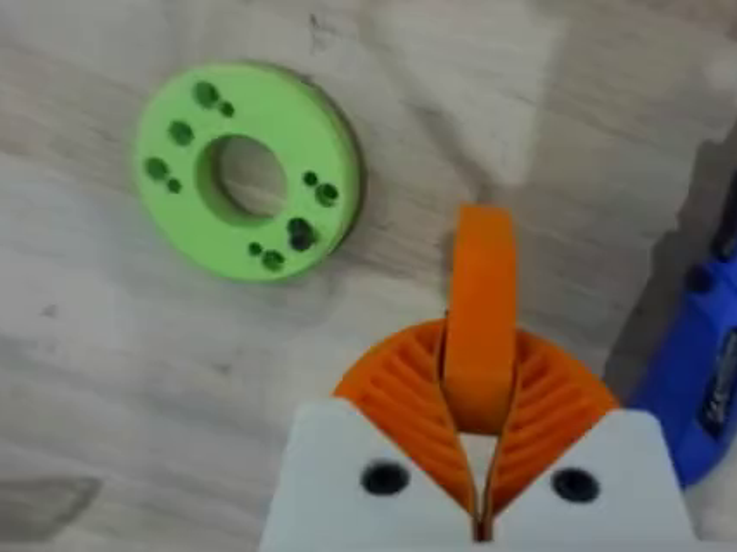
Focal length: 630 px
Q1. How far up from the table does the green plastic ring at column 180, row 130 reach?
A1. 0.024 m

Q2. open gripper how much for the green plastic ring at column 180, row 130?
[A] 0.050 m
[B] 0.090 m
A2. B

